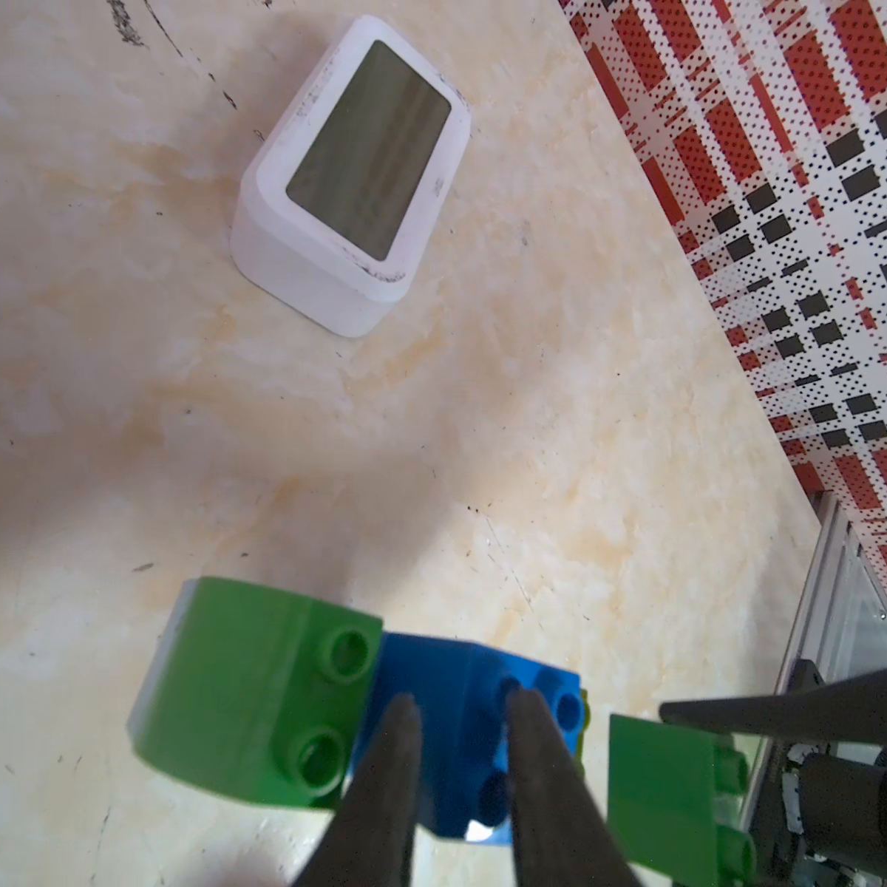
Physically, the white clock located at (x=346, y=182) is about 13.9cm in length.
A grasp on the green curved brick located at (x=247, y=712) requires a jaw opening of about 4.2cm.
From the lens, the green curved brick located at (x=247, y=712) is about 8.5cm away.
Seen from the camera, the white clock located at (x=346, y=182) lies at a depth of 21.3cm.
